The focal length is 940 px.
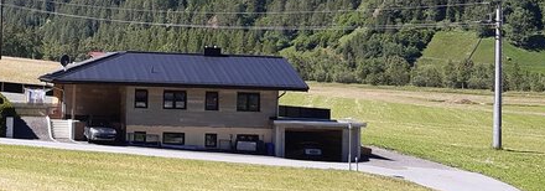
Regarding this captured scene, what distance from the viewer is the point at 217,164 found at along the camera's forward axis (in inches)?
2106

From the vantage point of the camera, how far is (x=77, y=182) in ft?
133

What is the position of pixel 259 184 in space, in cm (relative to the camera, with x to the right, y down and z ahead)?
(-66, 420, 4567)

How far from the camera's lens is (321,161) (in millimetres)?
62076

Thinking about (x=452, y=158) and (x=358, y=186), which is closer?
(x=358, y=186)

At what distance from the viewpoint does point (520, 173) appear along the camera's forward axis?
56997mm

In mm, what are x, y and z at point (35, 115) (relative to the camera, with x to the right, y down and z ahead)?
(-17468, 1593, 68545)

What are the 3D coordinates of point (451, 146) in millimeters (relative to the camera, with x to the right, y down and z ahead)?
(13058, 3752, 73852)

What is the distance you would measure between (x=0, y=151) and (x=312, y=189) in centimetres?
1748

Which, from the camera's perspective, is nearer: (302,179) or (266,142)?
(302,179)

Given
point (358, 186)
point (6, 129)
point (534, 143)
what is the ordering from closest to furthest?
point (358, 186)
point (6, 129)
point (534, 143)

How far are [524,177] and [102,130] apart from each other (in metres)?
26.3

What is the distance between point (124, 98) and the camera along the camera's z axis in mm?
65070

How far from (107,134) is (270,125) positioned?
37.6 ft

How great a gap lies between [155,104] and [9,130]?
10.2m

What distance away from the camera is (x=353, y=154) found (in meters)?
63.8

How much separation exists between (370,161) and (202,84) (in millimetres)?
12375

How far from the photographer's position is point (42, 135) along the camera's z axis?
6334cm

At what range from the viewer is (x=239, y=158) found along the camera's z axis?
59.2 metres

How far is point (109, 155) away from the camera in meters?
53.5

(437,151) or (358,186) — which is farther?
(437,151)

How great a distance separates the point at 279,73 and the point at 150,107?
9.83m

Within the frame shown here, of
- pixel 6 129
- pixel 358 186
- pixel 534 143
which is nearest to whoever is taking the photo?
pixel 358 186
